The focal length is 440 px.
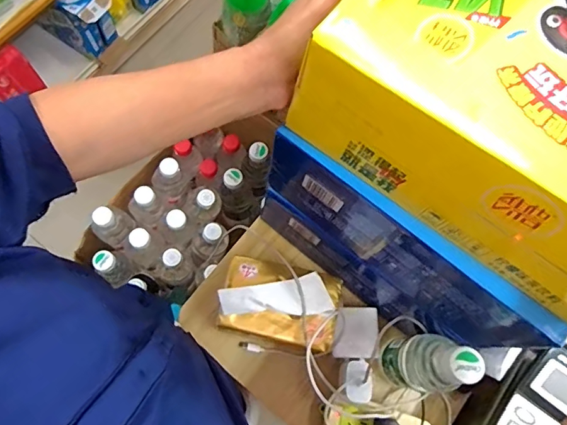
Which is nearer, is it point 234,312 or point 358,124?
point 358,124

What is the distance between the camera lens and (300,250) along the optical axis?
59.6 cm

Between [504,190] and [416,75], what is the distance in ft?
0.281

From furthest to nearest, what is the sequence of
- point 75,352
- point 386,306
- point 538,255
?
point 386,306 → point 538,255 → point 75,352

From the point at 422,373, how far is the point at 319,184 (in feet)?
0.787

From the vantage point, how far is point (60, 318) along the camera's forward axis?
0.809 ft

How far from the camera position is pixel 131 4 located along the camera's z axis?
143.2 centimetres

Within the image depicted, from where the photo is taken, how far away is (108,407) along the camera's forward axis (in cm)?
22.8

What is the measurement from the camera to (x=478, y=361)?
0.409 m

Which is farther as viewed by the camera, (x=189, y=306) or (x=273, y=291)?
(x=189, y=306)

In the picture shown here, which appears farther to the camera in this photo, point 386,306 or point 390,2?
point 386,306

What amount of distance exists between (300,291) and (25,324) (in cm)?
32.3

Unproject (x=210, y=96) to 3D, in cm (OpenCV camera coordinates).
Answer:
(-5.5, -8.6, 32.5)

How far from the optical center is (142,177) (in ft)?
2.690

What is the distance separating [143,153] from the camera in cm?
35.2

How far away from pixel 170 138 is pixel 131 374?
17.9cm

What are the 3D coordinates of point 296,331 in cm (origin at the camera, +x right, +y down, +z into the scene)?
(1.4, 13.3, 49.7)

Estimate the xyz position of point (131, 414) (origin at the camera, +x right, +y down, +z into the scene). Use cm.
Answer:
(-8.2, 11.0, 23.6)

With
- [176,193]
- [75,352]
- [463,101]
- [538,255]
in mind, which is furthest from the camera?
[176,193]

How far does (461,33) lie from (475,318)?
281mm

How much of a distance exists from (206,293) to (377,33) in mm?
398

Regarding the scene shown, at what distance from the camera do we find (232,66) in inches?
12.53

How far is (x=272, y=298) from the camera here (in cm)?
48.2
